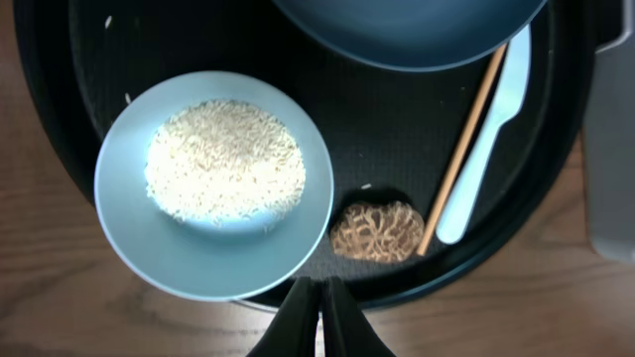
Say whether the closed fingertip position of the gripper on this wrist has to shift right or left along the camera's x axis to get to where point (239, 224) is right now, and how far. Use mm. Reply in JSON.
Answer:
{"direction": "left", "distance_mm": 51}

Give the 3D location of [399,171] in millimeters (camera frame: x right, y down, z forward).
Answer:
(57, -6, 230)

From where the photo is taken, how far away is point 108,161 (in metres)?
0.162

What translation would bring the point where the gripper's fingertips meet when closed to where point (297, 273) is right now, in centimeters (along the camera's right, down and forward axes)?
(-1.5, 3.2, 12.9)

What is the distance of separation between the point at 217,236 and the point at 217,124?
7.3 centimetres

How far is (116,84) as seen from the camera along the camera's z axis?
195 mm

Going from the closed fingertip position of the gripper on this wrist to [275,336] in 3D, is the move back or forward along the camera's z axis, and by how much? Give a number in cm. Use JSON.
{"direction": "back", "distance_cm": 3.5}

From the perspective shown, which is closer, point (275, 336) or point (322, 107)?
point (275, 336)

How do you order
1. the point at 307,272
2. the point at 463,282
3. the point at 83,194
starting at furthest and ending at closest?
1. the point at 463,282
2. the point at 307,272
3. the point at 83,194

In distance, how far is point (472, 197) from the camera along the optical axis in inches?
9.23

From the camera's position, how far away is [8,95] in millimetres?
190

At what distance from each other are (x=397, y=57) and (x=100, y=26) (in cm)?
18.0

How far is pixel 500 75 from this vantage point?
0.230 m

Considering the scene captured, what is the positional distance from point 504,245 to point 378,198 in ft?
0.324

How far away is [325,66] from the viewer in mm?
215

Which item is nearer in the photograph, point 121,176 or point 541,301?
point 121,176

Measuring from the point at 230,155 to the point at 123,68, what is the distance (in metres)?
0.084

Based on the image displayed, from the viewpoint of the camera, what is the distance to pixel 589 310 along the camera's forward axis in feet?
0.896

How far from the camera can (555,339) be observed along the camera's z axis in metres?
0.270

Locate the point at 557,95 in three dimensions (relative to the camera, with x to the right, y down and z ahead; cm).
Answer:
(17.7, -6.2, 23.8)

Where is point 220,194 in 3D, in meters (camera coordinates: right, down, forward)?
(-0.062, 0.010, 0.203)

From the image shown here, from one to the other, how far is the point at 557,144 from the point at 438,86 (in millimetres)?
99

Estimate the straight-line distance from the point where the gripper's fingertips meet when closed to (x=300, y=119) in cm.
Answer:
11.2

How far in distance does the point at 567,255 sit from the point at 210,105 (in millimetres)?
299

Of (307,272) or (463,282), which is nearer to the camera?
(307,272)

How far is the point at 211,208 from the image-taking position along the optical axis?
20.5 cm

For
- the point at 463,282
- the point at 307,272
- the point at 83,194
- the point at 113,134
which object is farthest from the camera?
the point at 463,282
